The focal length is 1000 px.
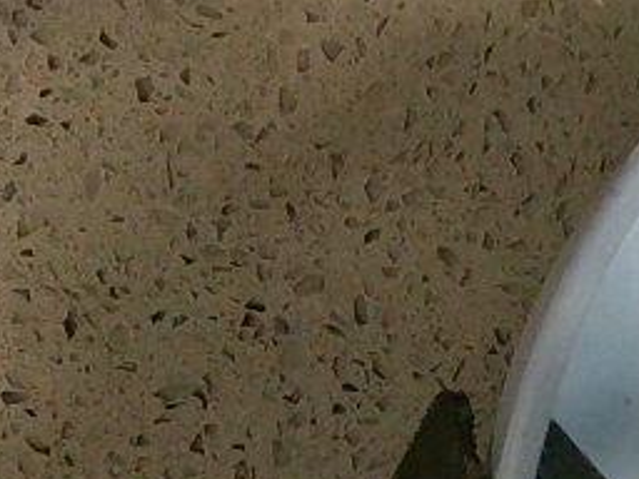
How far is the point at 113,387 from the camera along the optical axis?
119 millimetres

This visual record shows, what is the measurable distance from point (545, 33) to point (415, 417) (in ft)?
0.175

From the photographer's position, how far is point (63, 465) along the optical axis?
118mm

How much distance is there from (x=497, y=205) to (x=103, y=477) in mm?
60

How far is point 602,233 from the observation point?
81 millimetres

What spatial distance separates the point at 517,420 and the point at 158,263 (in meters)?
0.054

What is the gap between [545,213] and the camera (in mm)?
132

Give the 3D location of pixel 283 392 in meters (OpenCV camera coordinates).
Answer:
(-0.004, 0.019, 0.124)

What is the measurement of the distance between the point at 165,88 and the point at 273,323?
3.1 centimetres

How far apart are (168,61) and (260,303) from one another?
1.22 inches

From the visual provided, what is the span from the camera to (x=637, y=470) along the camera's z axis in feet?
0.394

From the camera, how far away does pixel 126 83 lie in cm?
11.8

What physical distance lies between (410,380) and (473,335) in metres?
0.010

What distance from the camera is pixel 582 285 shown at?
8.1 centimetres

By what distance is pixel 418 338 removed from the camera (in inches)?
5.05

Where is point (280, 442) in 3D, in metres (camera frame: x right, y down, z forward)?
(-0.005, 0.025, 0.125)

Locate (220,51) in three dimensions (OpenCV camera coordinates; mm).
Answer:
(-12, -22, 120)

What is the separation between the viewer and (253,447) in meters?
0.124
